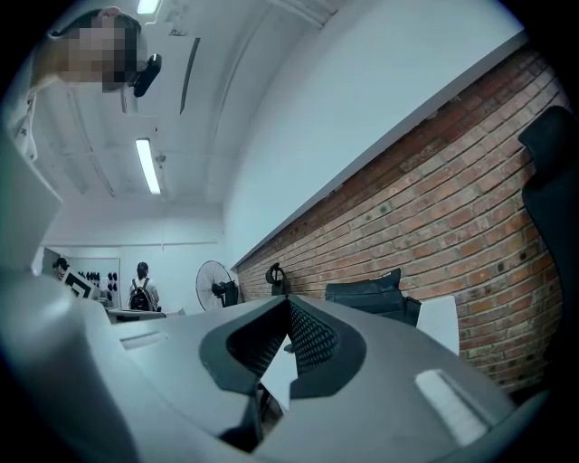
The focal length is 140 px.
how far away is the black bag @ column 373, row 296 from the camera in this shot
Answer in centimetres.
36.4
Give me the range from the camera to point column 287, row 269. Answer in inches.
48.1
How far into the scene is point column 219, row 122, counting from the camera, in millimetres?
1471
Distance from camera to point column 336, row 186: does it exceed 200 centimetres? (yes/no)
No
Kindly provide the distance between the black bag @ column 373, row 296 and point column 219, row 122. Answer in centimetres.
235.0
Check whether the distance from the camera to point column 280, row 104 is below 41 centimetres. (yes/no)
No
